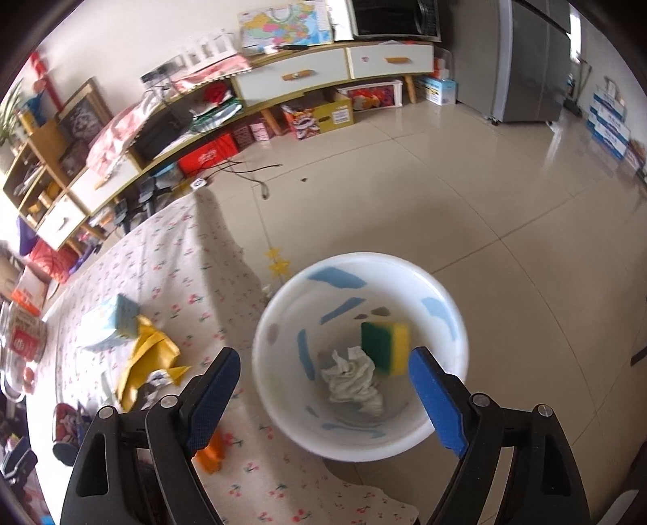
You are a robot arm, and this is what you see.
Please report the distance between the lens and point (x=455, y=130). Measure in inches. I'd estimate 33.7 in.
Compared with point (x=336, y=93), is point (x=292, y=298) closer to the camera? Yes.
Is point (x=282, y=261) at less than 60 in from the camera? Yes.
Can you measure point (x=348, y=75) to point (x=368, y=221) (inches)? It's about 30.2 in.
